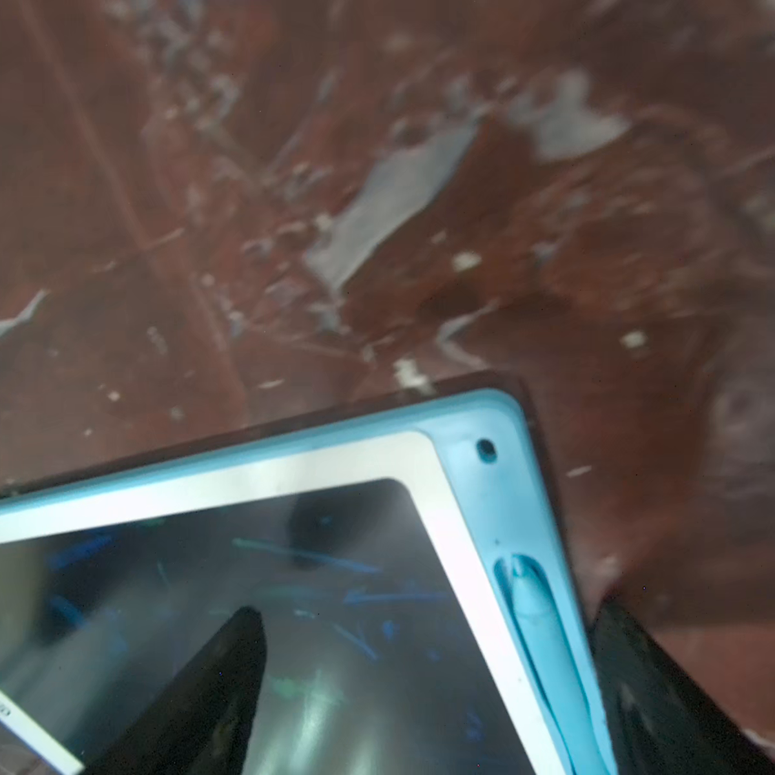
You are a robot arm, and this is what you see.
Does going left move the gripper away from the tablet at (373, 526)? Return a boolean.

false

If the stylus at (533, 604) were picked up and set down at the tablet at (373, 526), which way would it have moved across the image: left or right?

left

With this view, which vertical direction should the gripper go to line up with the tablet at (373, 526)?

up

